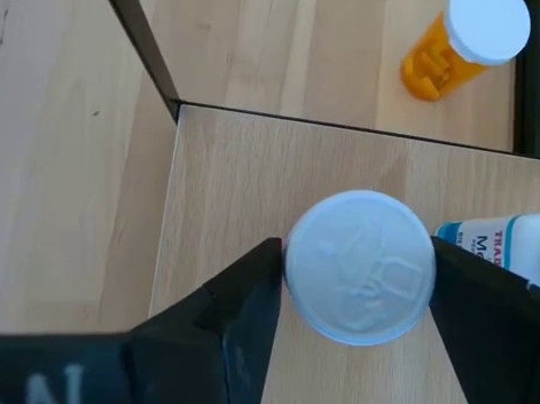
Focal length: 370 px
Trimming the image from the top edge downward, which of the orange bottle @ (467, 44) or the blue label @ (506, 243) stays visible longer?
the blue label
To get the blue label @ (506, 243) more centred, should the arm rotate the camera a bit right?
yes
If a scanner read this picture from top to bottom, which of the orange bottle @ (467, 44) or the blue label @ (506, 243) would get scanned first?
the orange bottle
